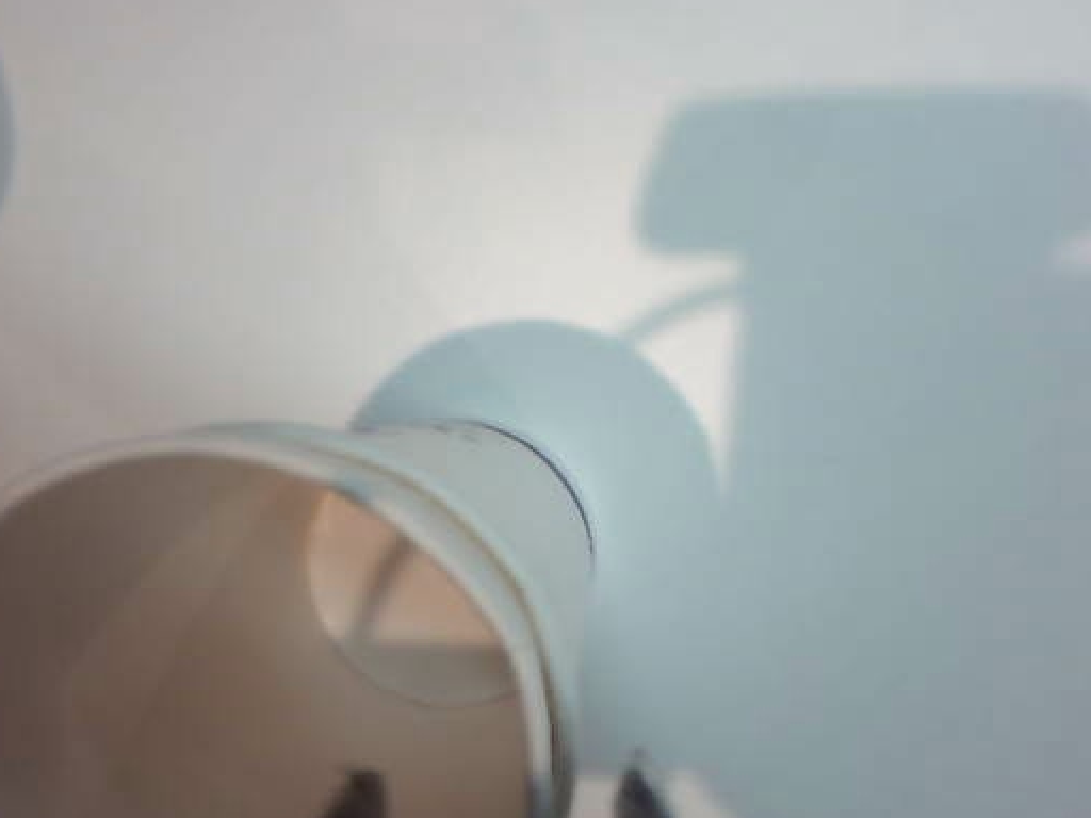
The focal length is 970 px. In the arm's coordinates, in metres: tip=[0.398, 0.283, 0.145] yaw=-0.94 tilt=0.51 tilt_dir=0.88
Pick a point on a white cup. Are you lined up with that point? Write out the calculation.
White cup: pixel (203, 625)
Where the gripper would land: (627, 558)
Error right in the picture ~ -0.058 m
Error up in the picture ~ -0.001 m
Picture right, in the arm's axes = (cos(yaw), sin(yaw)) = (cos(-0.94), sin(-0.94)) = (0.590, -0.808)
Picture up, in the arm's axes = (-sin(yaw), cos(yaw)) = (0.808, 0.590)
Move = error right * picture right + error up * picture up = -0.058 * (0.590, -0.808) + (-0.001) * (0.808, 0.590) = (-0.035, 0.046) m
Target = tip + move = (0.398, 0.283) + (-0.035, 0.046) = (0.363, 0.329) m
Length of the move = sqrt((-0.035)**2 + 0.046**2) = 0.058 m
Lined up (within 0.02 m)? 0.058 >= 0.02, so no
